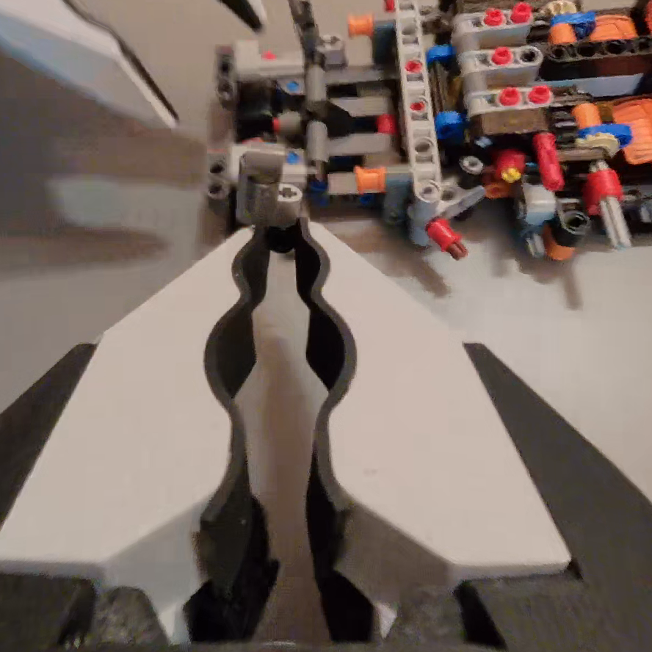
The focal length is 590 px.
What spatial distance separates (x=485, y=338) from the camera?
0.588ft

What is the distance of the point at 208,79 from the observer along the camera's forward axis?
0.228 meters

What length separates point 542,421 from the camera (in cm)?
8.5

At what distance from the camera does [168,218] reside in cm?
20.4

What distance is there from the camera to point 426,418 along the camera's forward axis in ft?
0.275

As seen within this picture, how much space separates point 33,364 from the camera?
0.185m

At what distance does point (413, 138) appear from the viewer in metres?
0.180

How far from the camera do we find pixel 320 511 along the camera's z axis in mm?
77

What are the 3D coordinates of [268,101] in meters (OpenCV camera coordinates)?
(-0.022, -0.083, 0.211)

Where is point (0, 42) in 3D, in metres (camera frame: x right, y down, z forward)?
(-0.085, -0.074, 0.143)

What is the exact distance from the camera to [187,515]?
6.9 cm
